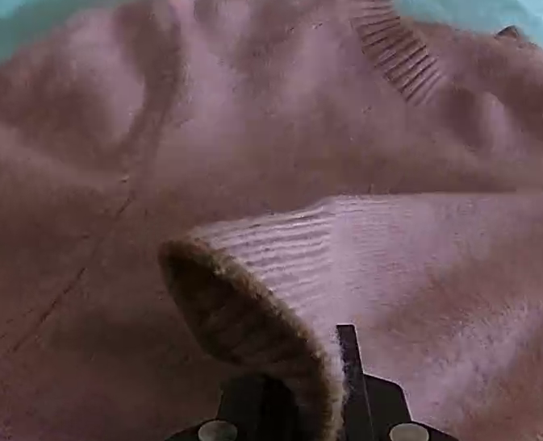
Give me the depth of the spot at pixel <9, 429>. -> 11.4 cm.
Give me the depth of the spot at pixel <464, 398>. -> 15.6 cm.
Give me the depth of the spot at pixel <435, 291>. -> 17.5 cm.
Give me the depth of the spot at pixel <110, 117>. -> 17.5 cm.
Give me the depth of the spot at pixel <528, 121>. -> 25.6 cm.
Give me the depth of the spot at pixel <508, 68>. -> 25.1 cm.
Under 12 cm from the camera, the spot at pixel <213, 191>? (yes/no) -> No.
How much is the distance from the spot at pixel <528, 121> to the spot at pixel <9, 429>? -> 28.5 cm.
